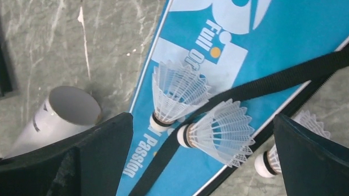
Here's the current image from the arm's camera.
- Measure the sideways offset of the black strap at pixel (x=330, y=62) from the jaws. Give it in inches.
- 4.5 inches to the right to line up with the black strap at pixel (x=330, y=62).
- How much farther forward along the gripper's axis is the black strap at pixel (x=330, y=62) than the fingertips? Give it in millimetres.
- About 81 millimetres, forward only.
